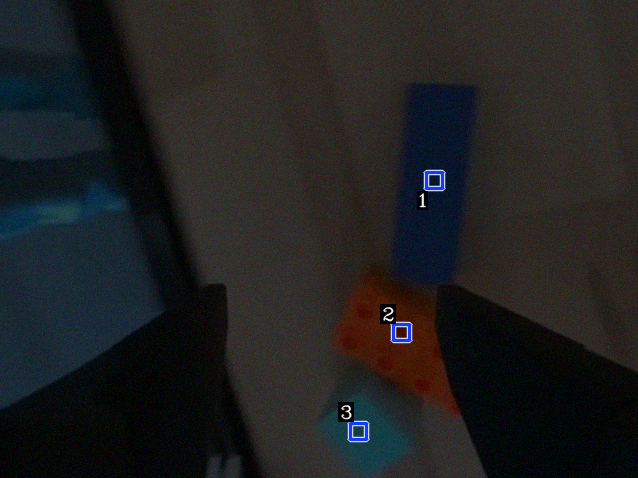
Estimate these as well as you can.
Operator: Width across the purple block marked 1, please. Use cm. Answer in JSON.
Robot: {"estimate_cm": 2.4}
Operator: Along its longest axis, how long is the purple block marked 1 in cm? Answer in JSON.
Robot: {"estimate_cm": 7.2}
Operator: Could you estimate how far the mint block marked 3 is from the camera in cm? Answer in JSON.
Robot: {"estimate_cm": 18.9}
